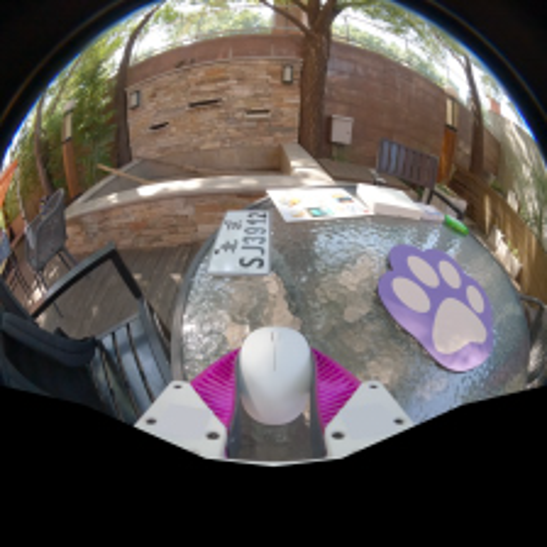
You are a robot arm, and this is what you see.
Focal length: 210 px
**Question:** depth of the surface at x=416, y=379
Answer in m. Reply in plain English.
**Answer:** Relative to the camera, the surface at x=416, y=379 sits at a depth of 0.170 m.

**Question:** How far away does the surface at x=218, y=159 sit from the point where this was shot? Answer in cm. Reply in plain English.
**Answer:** From the viewpoint of this photo, the surface at x=218, y=159 is 271.5 cm away.

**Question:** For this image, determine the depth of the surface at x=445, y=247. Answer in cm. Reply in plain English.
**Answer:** The depth of the surface at x=445, y=247 is 35.7 cm.

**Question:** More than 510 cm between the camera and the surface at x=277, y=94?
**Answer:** No

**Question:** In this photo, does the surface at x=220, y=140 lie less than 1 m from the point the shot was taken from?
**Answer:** No

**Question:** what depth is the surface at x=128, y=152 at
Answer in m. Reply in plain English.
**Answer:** Relative to the camera, the surface at x=128, y=152 sits at a depth of 2.356 m.

